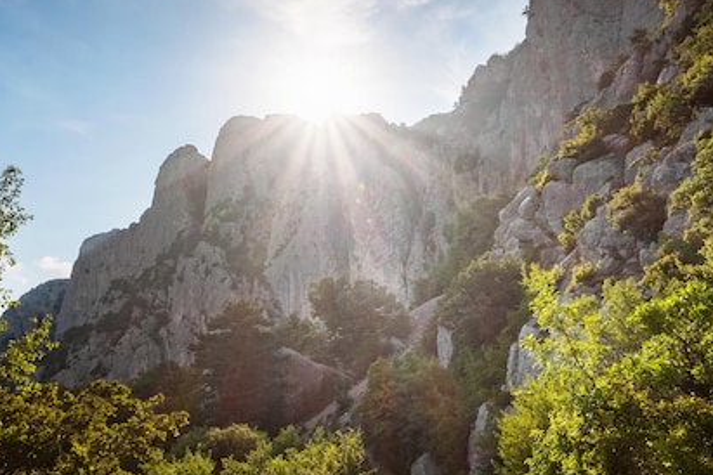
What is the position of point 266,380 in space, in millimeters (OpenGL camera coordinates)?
(-7698, -12453, -48598)

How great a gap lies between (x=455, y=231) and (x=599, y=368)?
52.3 metres

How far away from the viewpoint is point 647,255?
2481cm

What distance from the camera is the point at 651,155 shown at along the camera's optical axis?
30.5 meters

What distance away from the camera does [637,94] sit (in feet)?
124

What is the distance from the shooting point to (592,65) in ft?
192

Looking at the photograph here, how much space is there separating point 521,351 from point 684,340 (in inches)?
910

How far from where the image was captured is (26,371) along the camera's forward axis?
28.0 ft

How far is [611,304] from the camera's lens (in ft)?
54.5

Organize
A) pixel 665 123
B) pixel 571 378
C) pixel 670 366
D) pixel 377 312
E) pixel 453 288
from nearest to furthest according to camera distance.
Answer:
1. pixel 670 366
2. pixel 571 378
3. pixel 665 123
4. pixel 453 288
5. pixel 377 312

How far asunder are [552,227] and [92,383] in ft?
112

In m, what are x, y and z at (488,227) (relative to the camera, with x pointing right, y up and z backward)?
(13.97, 0.92, -58.71)

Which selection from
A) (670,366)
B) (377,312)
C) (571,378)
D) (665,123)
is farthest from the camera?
(377,312)

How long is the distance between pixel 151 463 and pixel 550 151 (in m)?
51.4

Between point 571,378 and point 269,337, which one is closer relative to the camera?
point 571,378

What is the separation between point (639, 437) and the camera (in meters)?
6.87

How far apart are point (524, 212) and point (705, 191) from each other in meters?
24.2

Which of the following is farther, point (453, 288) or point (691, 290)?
point (453, 288)

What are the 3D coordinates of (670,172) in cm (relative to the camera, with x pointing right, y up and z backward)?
(1549, 318, -2702)

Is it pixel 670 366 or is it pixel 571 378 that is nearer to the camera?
pixel 670 366

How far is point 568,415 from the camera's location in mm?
8775

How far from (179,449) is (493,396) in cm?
1952

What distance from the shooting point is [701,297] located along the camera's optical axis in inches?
309
